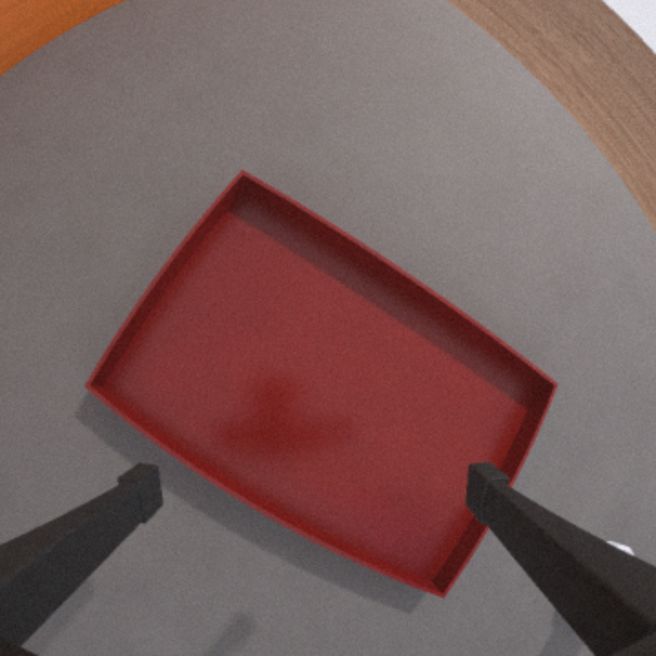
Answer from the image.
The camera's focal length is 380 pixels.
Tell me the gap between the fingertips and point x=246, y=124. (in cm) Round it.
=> 27
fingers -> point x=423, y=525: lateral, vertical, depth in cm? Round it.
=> right 7, down 8, forward 11
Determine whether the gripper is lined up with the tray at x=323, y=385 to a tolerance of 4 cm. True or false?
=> true
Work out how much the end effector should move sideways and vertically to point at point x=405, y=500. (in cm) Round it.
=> right 6, down 6
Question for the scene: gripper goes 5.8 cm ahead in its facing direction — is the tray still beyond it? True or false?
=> true
